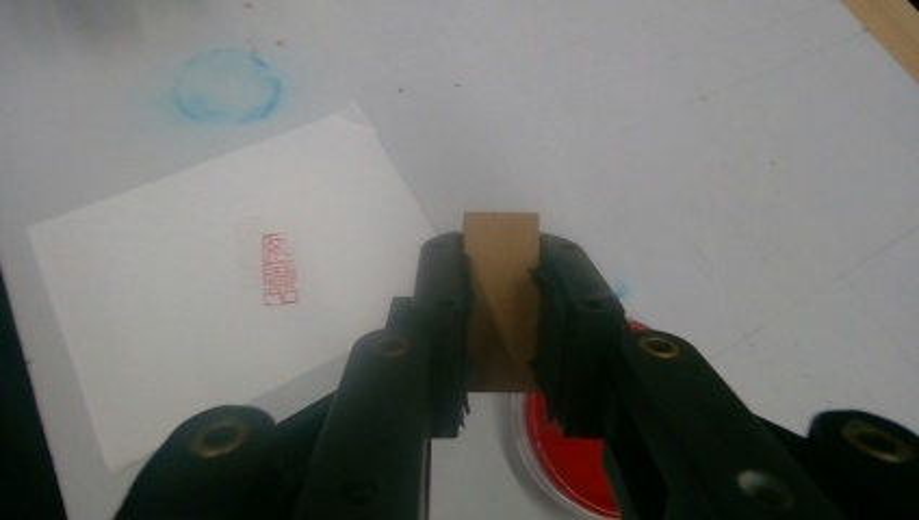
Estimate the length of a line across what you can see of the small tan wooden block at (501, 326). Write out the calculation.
Physical size ≈ 3.6 cm
Opposite edges: (501, 213), (501, 391)
Apparent size = 391 - 213 = 178 px
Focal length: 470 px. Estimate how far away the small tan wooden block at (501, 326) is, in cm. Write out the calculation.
Distance from the camera = focal length · physical size / apparent size = 470 · 3.6 / 178 = 9.5 cm
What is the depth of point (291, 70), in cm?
23.3
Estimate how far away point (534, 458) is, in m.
0.178
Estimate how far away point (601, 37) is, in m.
0.273
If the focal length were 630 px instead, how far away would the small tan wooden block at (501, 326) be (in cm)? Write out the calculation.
Distance from the camera = focal length · physical size / apparent size = 630 · 3.6 / 178 = 12.7 cm
